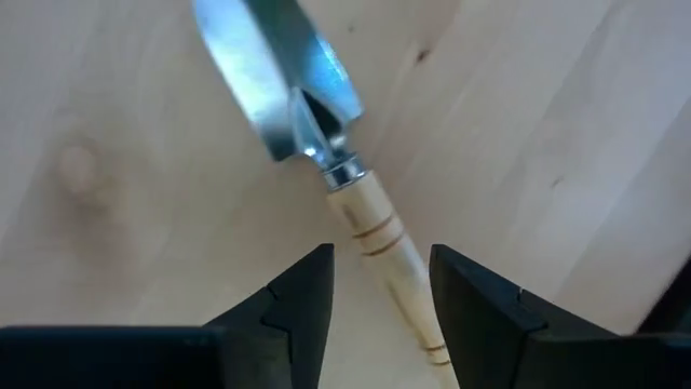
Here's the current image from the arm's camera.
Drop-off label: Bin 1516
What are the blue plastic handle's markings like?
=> The handle is not blue plastic but light wood, and it has darker rings around it.
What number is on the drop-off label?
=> The drop-off label says bin 1516.
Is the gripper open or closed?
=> It is open.
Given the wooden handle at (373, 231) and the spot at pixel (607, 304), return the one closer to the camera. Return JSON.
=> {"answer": "wooden handle at (373, 231)"}
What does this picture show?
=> A small garden trowel with a shiny metal blade and a wooden handle lies on a pale wood surface, with two black gripper fingers in front of it.
